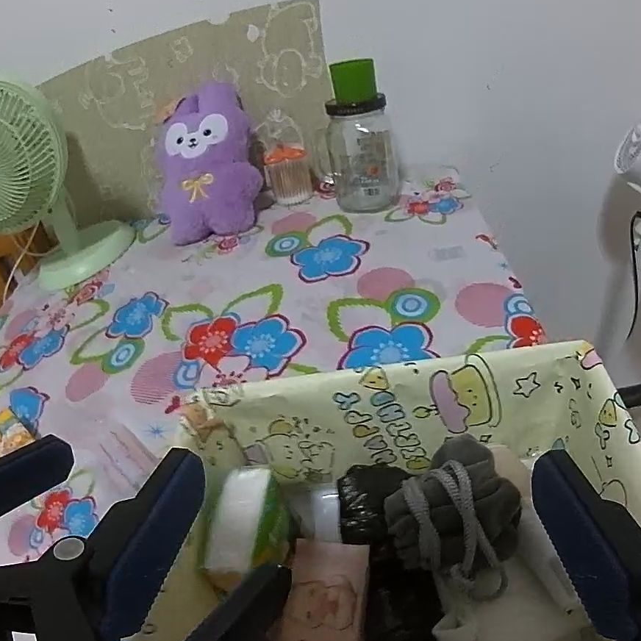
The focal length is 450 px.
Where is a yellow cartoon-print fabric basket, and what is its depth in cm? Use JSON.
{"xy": [371, 417], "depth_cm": 21.1}
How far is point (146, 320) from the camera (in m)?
0.436
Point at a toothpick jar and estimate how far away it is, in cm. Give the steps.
Pixel: (288, 173)
Opposite edges: (264, 176), (310, 172)
Apparent size = sqrt((310 - 264)**2 + (176 - 172)**2) = 46 px
Actual size ~ 6.1 cm
Depth = focal length * actual size / apparent size = 450 * 6.1 / 46 = 59.7 cm
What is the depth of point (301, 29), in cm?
51.6
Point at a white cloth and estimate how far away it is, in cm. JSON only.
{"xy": [518, 608], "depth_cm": 16.1}
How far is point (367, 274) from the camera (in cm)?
44.2
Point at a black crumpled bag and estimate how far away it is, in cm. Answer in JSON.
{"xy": [371, 498], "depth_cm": 20.2}
